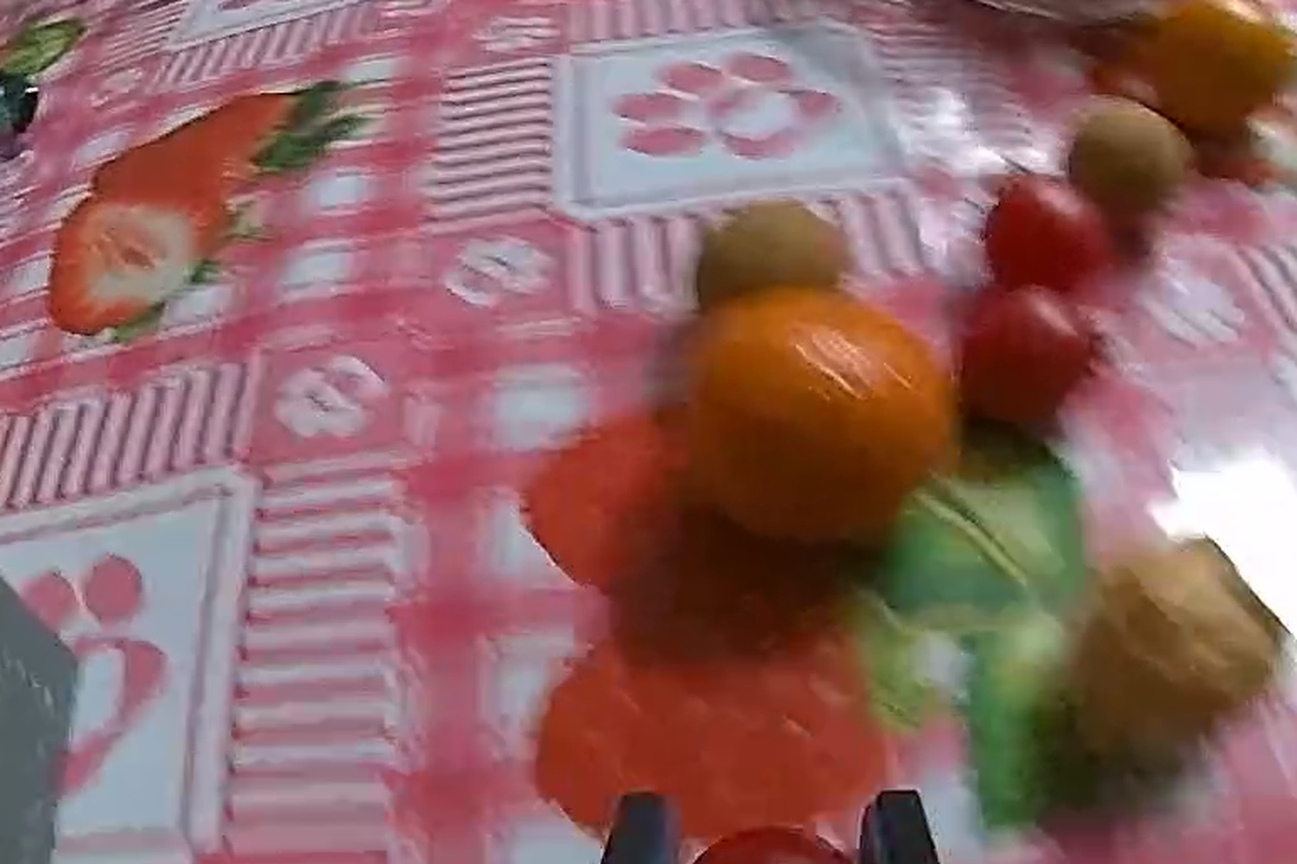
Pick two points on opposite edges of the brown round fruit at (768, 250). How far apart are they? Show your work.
Real size ~ 2.4 cm
Edge pixels: (697, 263), (843, 237)
Apparent size = sqrt((843 - 697)**2 + (263 - 237)**2) = 148 px
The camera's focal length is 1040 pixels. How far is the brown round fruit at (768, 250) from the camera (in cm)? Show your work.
Distance from the camera = focal length * real size / apparent size = 1040 * 2.4 / 148 = 16.9 cm
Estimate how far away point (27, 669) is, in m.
0.126
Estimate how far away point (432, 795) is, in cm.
13.1
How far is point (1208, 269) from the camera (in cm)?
18.3
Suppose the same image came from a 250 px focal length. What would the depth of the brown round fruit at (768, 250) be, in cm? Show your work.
Distance from the camera = focal length * real size / apparent size = 250 * 2.4 / 148 = 4.1 cm
